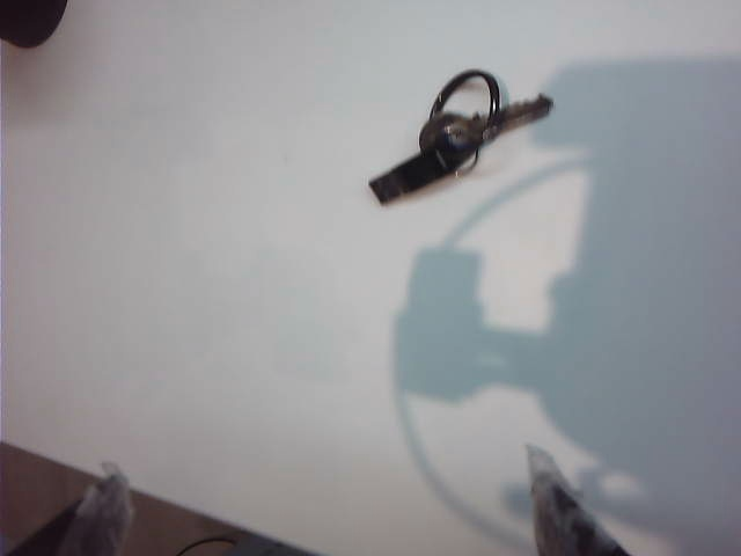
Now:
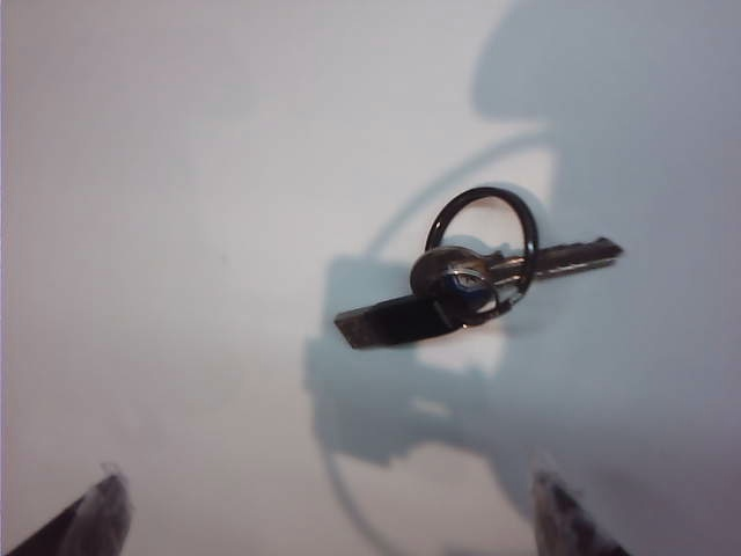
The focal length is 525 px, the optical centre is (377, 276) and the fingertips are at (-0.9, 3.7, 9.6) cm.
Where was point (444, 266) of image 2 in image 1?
[441, 126]
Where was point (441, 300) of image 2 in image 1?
[441, 149]
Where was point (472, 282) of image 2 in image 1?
[460, 136]
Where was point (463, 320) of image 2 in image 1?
[455, 159]
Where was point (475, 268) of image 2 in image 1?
[461, 126]
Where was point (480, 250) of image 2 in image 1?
[464, 115]
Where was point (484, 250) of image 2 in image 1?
[467, 116]
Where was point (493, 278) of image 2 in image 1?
[473, 132]
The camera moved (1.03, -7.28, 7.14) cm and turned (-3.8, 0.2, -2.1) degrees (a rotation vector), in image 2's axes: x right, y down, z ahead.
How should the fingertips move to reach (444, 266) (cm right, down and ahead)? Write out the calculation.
In image 1: (441, 126)
Lens distortion: small
Without the rotation = (441, 126) rotated by (3.8, -0.2, 2.1) degrees = (447, 90)
Parallax in y = 90 - 266 = -176 px
Pixels from centre = 90 - 276 = -186 px
Depth = (focal length · move down - pixels from centre · move ahead) / parallax = (525 · (-7.28) - (-186) · 7.14) / (-176) = (-3822 - (-1328.04)) / (-176) = -2493.96 / (-176) = 14.2 cm
Right of the camera = (x - centre x) · depth / focal length = (444 - 377) · 14.2 / 525 = 1.8 cm
Down from the camera = (y - centre y) · depth / focal length = (266 - 276) · 14.2 / 525 = -0.3 cm
Offset = (right, down, depth) - fingertips = (1.8, -0.3, 14.2) - (-0.9, 3.7, 9.6) = (2.7, -4.0, 4.6) cm
Is that point where the fingertips would close? no
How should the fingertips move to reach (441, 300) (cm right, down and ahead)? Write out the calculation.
In image 1: (441, 149)
Lens distortion: small
Without the rotation = (441, 149) rotated by (3.8, -0.2, 2.1) degrees = (446, 114)
Parallax in y = 114 - 300 = -186 px
Pixels from centre = 114 - 276 = -162 px
Depth = (focal length · move down - pixels from centre · move ahead) / parallax = (525 · (-7.28) - (-162) · 7.14) / (-186) = (-3822 - (-1156.68)) / (-186) = -2665.32 / (-186) = 14.3 cm
Right of the camera = (x - centre x) · depth / focal length = (441 - 377) · 14.3 / 525 = 1.7 cm
Down from the camera = (y - centre y) · depth / focal length = (300 - 276) · 14.3 / 525 = 0.7 cm
Offset = (right, down, depth) - fingertips = (1.7, 0.7, 14.3) - (-0.9, 3.7, 9.6) = (2.6, -3.0, 4.7) cm
Is that point where the fingertips would close? no
